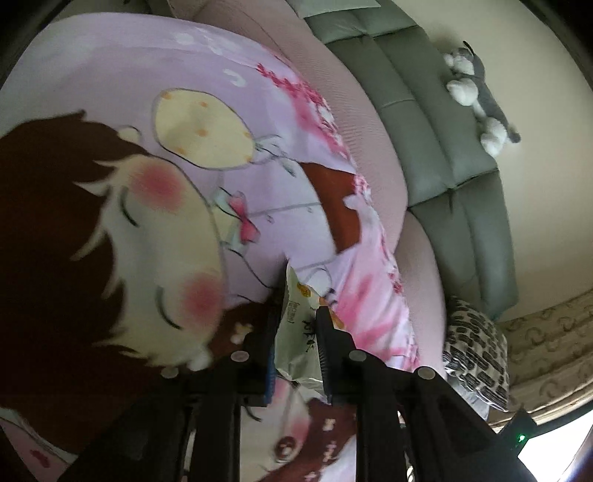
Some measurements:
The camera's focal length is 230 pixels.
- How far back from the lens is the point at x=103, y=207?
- 6.3 cm
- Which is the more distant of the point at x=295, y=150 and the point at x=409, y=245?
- the point at x=409, y=245
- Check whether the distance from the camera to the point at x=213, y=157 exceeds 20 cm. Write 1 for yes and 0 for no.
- 0
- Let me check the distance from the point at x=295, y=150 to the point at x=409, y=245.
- 48.8 cm
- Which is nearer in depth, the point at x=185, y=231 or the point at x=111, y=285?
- the point at x=111, y=285
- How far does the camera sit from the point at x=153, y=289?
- 7.6 cm
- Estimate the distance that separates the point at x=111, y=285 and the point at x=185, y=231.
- 4.0 cm
